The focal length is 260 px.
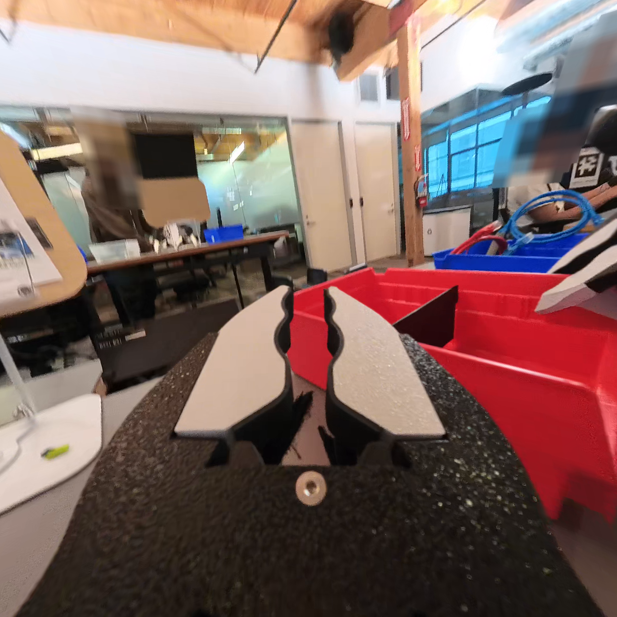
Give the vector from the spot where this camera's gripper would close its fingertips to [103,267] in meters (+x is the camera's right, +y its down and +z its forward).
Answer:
(-1.040, -0.197, 1.171)

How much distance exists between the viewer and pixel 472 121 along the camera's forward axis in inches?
171.26

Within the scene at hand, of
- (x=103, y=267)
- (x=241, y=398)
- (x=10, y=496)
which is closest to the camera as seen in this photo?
(x=241, y=398)

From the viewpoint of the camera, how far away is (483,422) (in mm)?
65

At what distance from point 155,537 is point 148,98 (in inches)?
166.12

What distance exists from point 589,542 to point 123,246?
215.7 centimetres

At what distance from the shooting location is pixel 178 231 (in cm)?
178.5

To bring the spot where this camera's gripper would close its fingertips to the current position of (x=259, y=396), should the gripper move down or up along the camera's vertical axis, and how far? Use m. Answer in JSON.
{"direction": "down", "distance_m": 0.034}

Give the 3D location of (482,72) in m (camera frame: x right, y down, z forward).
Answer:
(2.455, -3.334, 3.652)

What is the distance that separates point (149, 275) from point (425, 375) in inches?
67.10

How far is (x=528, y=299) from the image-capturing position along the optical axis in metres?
0.28

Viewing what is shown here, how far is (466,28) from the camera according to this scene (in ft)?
11.77

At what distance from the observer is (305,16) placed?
336.2cm

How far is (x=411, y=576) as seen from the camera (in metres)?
0.04

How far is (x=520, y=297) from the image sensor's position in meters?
0.29

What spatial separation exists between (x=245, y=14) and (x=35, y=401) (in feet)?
15.40

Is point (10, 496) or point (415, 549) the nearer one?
point (415, 549)

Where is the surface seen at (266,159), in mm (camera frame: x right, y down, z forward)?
(-621, -2202, 3835)

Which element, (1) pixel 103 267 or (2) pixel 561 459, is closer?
(2) pixel 561 459

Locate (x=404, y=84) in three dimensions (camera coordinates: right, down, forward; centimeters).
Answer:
(117.4, -272.7, 315.9)

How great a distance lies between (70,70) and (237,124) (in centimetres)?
171.9

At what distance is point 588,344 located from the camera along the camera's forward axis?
257mm

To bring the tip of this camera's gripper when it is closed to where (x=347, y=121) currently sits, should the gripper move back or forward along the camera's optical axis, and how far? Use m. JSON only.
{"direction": "forward", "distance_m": 4.096}

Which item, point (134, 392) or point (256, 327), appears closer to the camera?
point (256, 327)

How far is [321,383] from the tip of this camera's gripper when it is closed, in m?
0.18

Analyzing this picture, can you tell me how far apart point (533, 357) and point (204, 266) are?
162.5 cm

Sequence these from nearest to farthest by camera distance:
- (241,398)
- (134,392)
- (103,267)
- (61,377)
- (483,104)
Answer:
1. (241,398)
2. (134,392)
3. (61,377)
4. (103,267)
5. (483,104)
